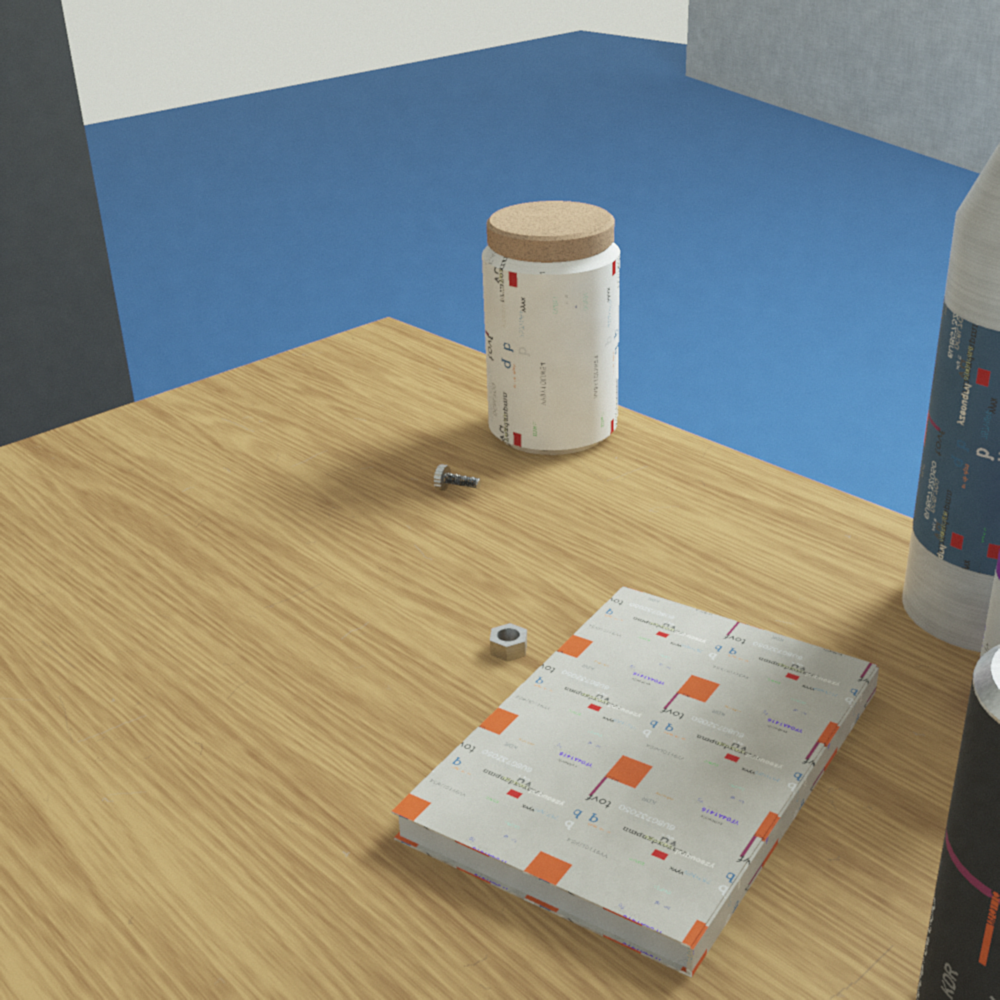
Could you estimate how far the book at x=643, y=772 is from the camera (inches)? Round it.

19 inches

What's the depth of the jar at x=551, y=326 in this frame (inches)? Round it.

28 inches

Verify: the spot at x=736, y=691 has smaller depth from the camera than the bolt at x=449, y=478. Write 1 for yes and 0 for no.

1

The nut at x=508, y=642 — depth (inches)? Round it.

23 inches

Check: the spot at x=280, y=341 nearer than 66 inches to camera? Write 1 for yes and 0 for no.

0

